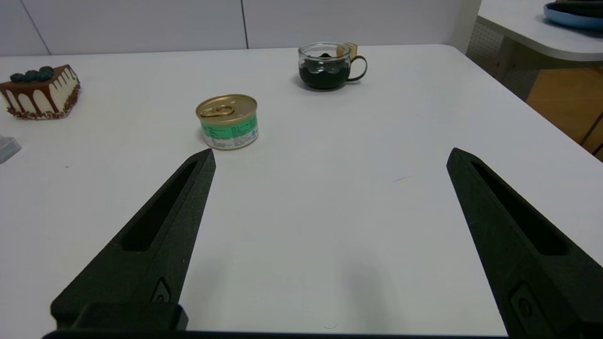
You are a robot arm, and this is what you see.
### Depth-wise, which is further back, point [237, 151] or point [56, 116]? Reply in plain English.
Checking point [237, 151] against point [56, 116], the farther from the camera turns out to be point [56, 116].

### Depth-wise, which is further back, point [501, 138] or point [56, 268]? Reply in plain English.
Checking point [501, 138] against point [56, 268], the farther from the camera turns out to be point [501, 138].

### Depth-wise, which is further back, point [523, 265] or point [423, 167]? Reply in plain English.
Checking point [523, 265] against point [423, 167], the farther from the camera turns out to be point [423, 167].

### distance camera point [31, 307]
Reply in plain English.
Point [31, 307] lies at roughly 20.4 cm from the camera.

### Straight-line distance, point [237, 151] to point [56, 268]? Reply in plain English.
Taking depth into account, point [237, 151] and point [56, 268] are 18.4 cm apart.

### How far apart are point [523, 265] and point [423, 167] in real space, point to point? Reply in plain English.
The distance of point [523, 265] from point [423, 167] is about 24.2 cm.

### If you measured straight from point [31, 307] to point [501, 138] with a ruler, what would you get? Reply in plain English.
Between point [31, 307] and point [501, 138], the distance is 45.2 cm.

